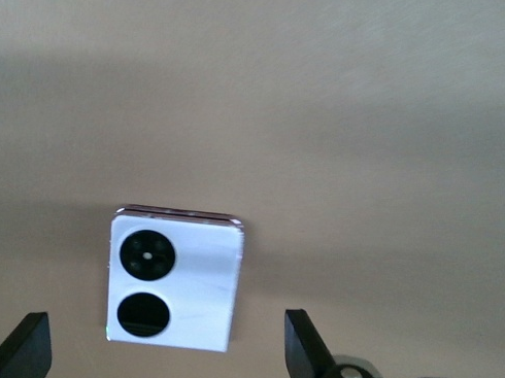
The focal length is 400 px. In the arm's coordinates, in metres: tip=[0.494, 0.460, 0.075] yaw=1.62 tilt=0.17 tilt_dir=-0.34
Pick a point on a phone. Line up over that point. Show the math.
Phone: at (174, 279)
Going straight down, the gripper lands at: (180, 254)
Error right in the image ~ -0.004 m
Error up in the image ~ -0.016 m
Image right, in the arm's axes = (cos(yaw), sin(yaw)) = (cos(1.62), sin(1.62)) = (-0.049, 0.999)
Image up, in the arm's axes = (-sin(yaw), cos(yaw)) = (-0.999, -0.049)
Move = error right * image right + error up * image up = -0.004 * (-0.049, 0.999) + (-0.016) * (-0.999, -0.049) = (0.016, -0.003) m
Goal = tip + move = (0.494, 0.460) + (0.016, -0.003) = (0.510, 0.457) m
Distance to move = sqrt(0.016**2 + (-0.003)**2) = 0.016 m
Already lined up (within 0.02 m)? 0.016 < 0.02, so yes
